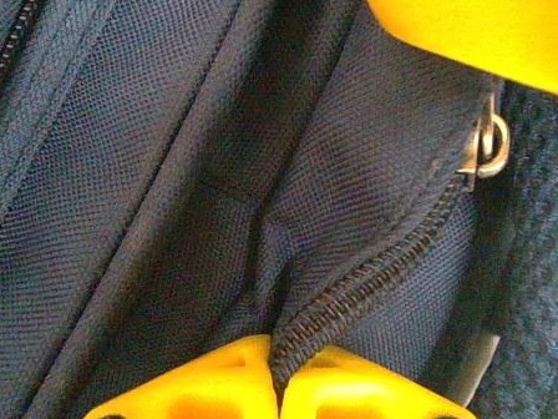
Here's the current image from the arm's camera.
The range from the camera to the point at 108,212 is 8.0 cm.
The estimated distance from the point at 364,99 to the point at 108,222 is 4.5 cm.
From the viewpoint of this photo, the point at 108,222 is 8.0 cm away.
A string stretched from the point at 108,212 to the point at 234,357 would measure 3.1 cm.
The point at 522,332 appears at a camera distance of 8.3 cm.
